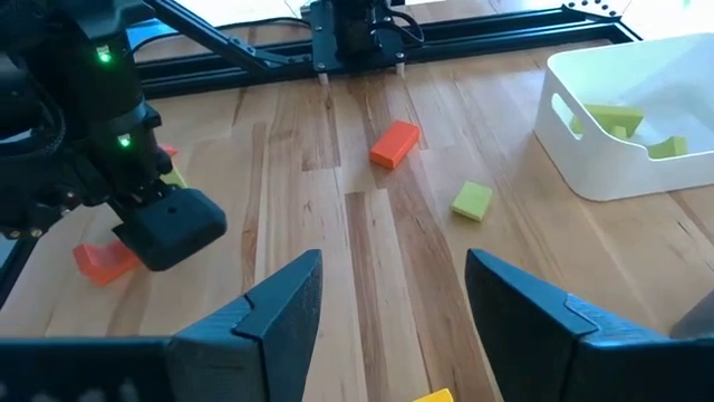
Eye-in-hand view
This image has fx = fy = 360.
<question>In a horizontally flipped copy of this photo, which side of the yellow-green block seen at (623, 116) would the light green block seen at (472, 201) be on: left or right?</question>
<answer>Right.</answer>
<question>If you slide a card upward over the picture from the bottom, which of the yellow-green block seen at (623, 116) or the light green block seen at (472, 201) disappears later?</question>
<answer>The yellow-green block.</answer>
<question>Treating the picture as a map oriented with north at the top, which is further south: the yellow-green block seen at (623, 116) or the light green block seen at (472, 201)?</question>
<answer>The light green block.</answer>
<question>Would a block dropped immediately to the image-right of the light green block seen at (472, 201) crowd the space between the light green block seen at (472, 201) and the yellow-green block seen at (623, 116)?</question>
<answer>Yes.</answer>
